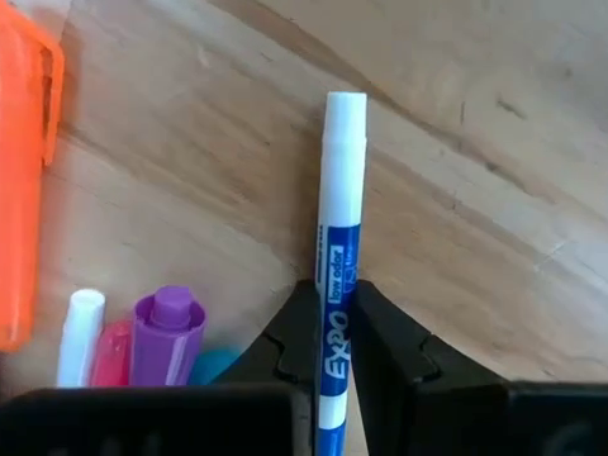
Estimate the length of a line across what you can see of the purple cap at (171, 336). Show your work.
Real size ≈ 1.7 cm
Opposite edges: (131, 334), (201, 339)
Size in pixels = √((201 - 131)² + (339 - 334)²) = 70 px
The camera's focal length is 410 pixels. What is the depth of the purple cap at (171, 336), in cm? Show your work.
Distance = focal length · real size / size in pixels = 410 · 1.7 / 70 = 10.0 cm
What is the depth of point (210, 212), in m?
0.10
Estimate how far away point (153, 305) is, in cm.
10.1
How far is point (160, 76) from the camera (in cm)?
9.1
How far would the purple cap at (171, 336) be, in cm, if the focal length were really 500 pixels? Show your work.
Distance = focal length · real size / size in pixels = 500 · 1.7 / 70 = 12.1 cm
